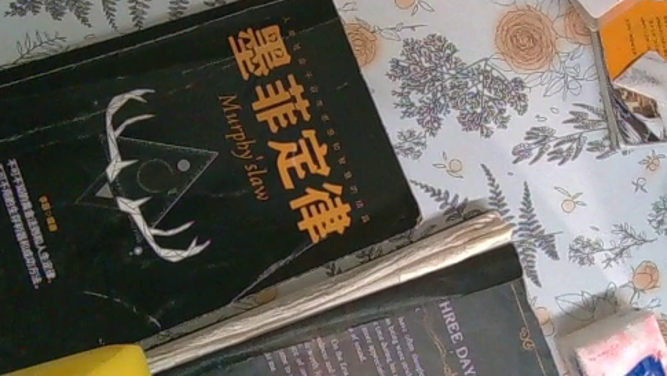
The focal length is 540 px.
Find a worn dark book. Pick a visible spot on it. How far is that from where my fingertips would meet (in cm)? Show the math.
Where the fingertips would meet: at (416, 366), depth ≈ 9.4 cm
Worn dark book: at (158, 172), depth ≈ 26.3 cm
Ahead = object depth - fingertip depth = 26.3 - 9.4 = 16.9 cm
Right of the fingertips ≈ -12.4 cm
Down from the fingertips ≈ -3.3 cm
Total distance = sqrt(ahead^2 + right^2 + down^2) = sqrt(16.9^2 + (-12.4)^2 + (-3.3)^2) = 21.2 cm
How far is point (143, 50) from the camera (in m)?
0.27
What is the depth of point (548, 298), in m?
0.31
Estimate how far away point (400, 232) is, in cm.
27.1
